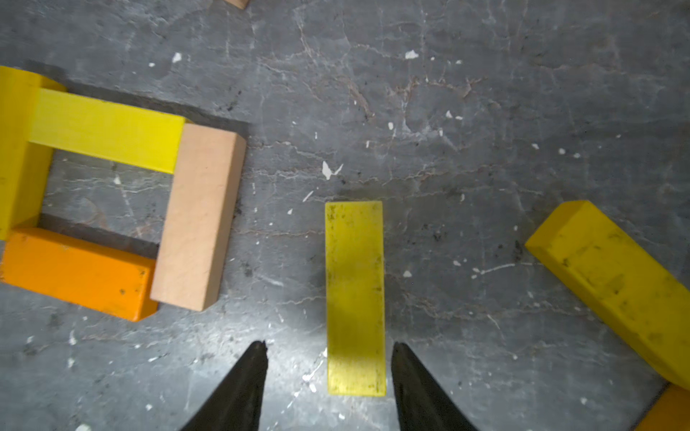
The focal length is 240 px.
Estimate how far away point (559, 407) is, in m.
0.125
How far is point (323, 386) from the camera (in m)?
0.134
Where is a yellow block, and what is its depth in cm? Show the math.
Pixel: (355, 316)
Edge pixels: (326, 299), (383, 298)
Apparent span = sqrt((383 - 326)^2 + (299 - 298)^2) = 57 px
True span: about 2.8 cm
Depth = focal length * true span / apparent span = 240 * 2.8 / 57 = 11.8 cm
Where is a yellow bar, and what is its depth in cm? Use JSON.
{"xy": [116, 132], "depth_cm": 13.2}
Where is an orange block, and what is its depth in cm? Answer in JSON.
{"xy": [99, 277], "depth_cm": 13.1}
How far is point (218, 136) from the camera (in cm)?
12.7
